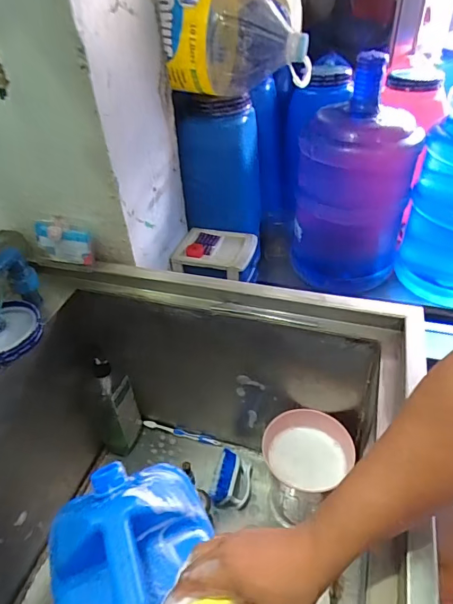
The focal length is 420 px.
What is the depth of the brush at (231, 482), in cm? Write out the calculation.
Edge pixels: (234, 452), (218, 508)
Actual size across the view ≈ 11.4 cm
Size in pixels = √((234 - 218)² + (508 - 452)²) = 58 px
Depth = focal length × actual size / size in pixels = 420 × 11.4 / 58 = 82.6 cm
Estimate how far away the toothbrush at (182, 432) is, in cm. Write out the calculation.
Edge pixels: (142, 422), (223, 444)
Actual size across the view ≈ 18.5 cm
Size in pixels = √((223 - 142)² + (444 - 422)²) = 84 px
Depth = focal length × actual size / size in pixels = 420 × 18.5 / 84 = 92.5 cm
